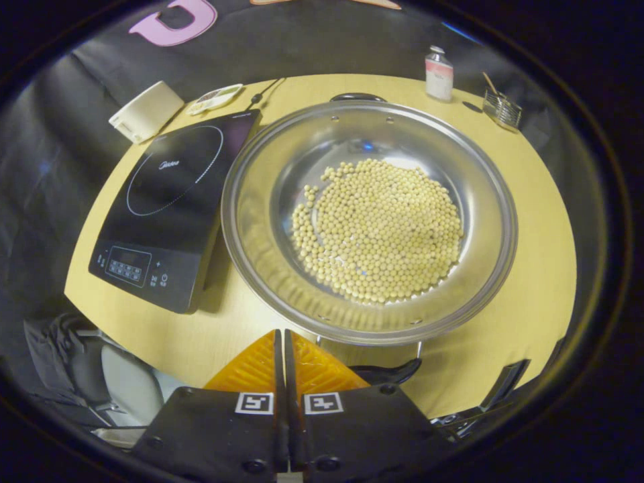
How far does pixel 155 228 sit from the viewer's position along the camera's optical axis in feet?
0.661

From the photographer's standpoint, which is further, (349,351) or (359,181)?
(359,181)

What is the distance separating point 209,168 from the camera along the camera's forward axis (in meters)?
0.229

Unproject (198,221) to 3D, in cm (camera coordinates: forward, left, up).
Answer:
(19.9, 12.9, 2.5)

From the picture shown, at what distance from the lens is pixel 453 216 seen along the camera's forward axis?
0.669 feet

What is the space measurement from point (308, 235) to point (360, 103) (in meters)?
0.189

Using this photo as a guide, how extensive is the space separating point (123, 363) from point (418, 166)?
1033 millimetres

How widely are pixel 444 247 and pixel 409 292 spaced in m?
0.064

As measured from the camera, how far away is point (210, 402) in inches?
1.89

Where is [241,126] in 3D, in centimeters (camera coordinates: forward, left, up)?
(25.8, 10.8, 19.3)

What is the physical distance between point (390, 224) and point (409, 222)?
0.021m

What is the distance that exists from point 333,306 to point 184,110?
28.50 inches

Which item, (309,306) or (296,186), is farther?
(296,186)

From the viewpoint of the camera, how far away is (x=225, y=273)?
22.7 cm

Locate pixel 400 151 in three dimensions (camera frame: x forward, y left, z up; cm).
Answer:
(23.5, -10.2, 12.3)

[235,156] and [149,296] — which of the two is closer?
[149,296]

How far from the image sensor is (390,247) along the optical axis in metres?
0.207

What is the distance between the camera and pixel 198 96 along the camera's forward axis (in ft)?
1.501

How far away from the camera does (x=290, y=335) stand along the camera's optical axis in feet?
0.399

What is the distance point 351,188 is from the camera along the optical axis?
0.776ft

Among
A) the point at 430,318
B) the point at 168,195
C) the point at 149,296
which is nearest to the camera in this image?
the point at 430,318

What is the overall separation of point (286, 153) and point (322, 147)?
1.78 inches

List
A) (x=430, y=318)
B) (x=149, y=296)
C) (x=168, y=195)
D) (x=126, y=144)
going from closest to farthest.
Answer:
1. (x=430, y=318)
2. (x=149, y=296)
3. (x=168, y=195)
4. (x=126, y=144)
